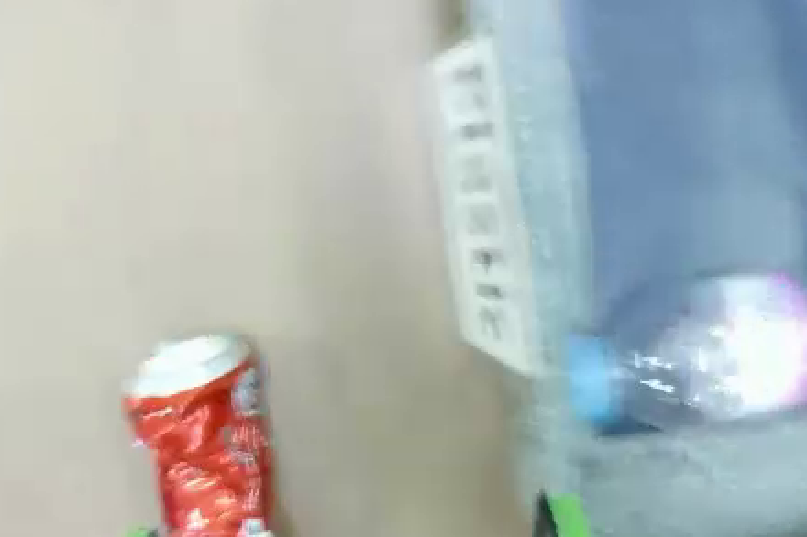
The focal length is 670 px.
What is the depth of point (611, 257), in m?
0.247
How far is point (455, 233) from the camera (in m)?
0.261
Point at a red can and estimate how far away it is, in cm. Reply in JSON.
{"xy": [193, 402], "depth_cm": 24.3}
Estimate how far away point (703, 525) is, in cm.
23.3
